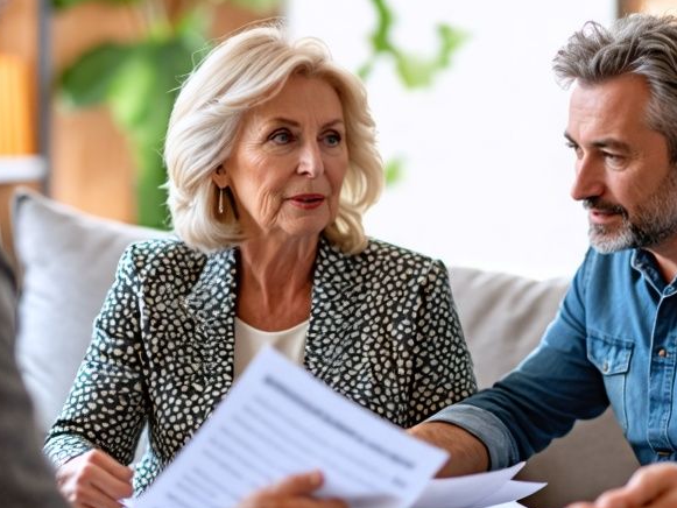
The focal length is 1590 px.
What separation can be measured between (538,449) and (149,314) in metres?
0.55

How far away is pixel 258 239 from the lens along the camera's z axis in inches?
87.9

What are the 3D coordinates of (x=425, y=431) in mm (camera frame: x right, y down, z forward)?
(105, 214, 1912)

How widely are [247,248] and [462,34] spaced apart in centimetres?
253

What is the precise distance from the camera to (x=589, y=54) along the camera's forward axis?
1.88 metres

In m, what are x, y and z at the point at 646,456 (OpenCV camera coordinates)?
(0.38, 0.25, 1.96)

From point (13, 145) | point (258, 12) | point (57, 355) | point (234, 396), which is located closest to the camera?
point (234, 396)

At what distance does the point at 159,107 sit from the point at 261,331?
8.43ft

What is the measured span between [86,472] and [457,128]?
315 cm

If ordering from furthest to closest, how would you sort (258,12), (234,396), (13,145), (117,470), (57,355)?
(258,12) → (13,145) → (57,355) → (117,470) → (234,396)

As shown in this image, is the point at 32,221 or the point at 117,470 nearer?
the point at 117,470

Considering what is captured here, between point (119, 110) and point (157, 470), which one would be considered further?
point (119, 110)

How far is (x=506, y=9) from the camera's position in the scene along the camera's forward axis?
191 inches

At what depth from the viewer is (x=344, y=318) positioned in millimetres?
2145

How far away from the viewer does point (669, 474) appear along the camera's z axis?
1.48m

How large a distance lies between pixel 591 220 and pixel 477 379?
0.55 m

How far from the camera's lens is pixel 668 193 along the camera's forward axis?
185cm

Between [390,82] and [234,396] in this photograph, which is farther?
[390,82]

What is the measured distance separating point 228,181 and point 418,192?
8.92ft

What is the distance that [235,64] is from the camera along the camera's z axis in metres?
2.20

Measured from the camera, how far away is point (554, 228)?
15.6 feet

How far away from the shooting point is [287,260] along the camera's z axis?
222 centimetres

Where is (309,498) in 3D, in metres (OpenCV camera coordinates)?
(-0.02, 0.21, 1.35)
